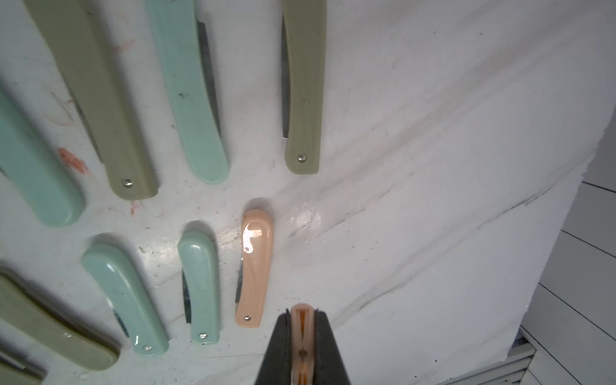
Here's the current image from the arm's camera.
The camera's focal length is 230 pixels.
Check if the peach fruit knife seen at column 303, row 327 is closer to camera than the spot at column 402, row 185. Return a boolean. true
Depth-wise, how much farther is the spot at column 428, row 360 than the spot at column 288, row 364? approximately 21 cm
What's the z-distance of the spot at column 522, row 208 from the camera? approximately 22 cm
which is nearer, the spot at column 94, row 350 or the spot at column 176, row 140 the spot at column 176, row 140
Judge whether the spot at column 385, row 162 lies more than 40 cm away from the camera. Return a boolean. false
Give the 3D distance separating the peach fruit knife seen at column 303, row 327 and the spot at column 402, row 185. approximately 13 cm
